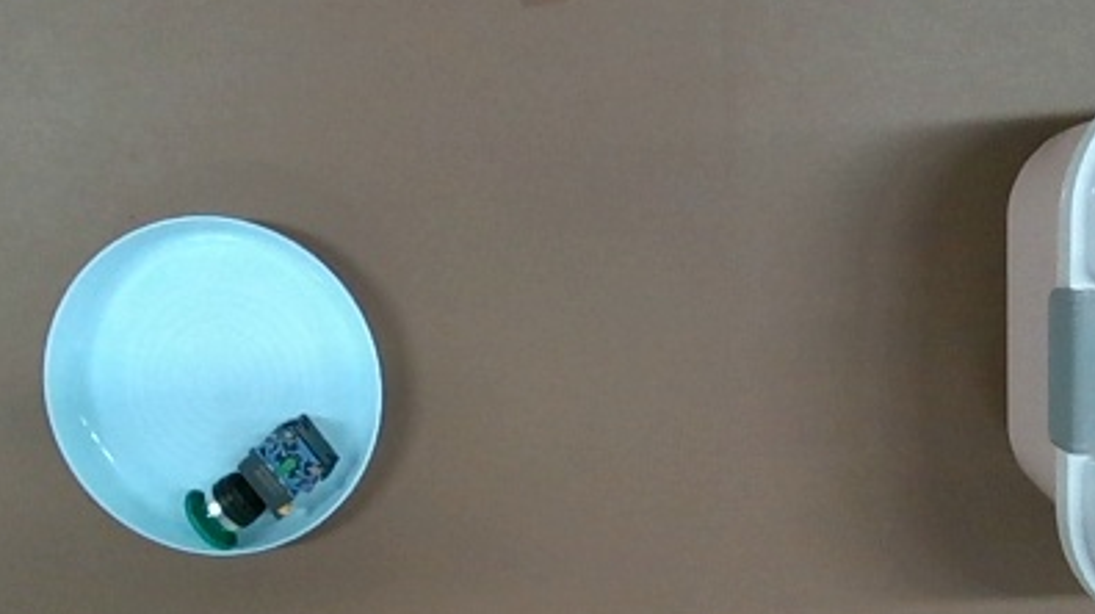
> From the viewpoint of someone looking out from the camera, is the pale blue plate at (145, 341) on their left or right?
A: left
B: right
A
> Pushing the green-capped switch from its left side in the image, would it travel toward the edge or the middle of the photo?
A: the middle
B: the edge
A
